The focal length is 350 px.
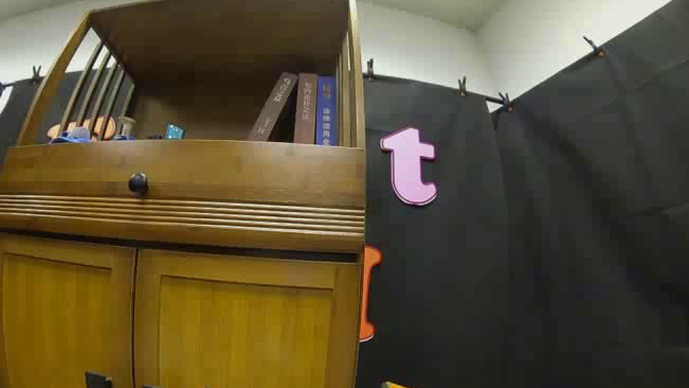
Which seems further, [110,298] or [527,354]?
[527,354]

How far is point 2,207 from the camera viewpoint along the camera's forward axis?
327 millimetres

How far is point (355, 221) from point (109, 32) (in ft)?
2.622

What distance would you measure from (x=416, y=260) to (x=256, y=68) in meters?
0.849

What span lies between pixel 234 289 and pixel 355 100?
36.4cm

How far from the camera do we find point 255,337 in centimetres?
36.5

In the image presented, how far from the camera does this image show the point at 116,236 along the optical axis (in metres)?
0.357

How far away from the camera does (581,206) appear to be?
854mm

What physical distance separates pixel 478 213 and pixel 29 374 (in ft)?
4.727

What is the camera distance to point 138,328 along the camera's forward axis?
33.5cm

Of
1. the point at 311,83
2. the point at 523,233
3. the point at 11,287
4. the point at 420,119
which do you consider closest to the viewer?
the point at 11,287

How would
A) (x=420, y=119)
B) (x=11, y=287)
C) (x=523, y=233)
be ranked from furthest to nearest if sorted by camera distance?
(x=420, y=119) > (x=523, y=233) > (x=11, y=287)

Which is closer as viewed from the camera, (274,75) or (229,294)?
(229,294)

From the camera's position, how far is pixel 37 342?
0.298 m

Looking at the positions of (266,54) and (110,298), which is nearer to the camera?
(110,298)

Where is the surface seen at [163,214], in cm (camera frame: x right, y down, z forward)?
(-22.4, 2.5, 37.7)

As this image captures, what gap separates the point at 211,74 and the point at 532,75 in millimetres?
1906

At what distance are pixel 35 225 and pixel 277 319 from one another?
389 millimetres

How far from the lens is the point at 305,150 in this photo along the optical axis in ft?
1.464

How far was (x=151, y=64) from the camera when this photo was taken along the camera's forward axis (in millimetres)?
763

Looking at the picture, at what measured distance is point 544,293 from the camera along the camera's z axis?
0.899 metres

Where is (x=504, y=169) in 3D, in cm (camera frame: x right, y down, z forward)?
(64.4, -12.7, 125.7)

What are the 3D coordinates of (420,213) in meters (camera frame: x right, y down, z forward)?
(0.275, 0.075, 1.196)
